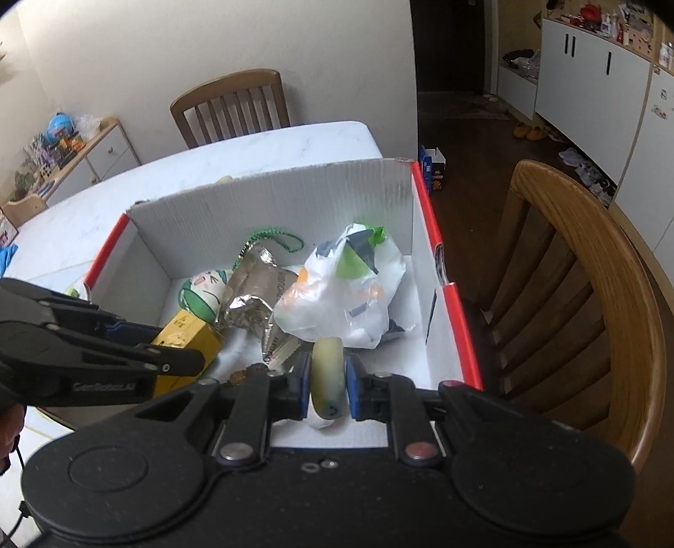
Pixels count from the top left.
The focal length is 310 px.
Where in the image do you see the pale yellowish cylinder, and how far from the camera (in centimeters)? column 329, row 375, 13.0 cm
Find the depth of the box at column 270, row 186. 24.8 cm
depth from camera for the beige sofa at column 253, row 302 I don't see the beige sofa anywhere in the frame.
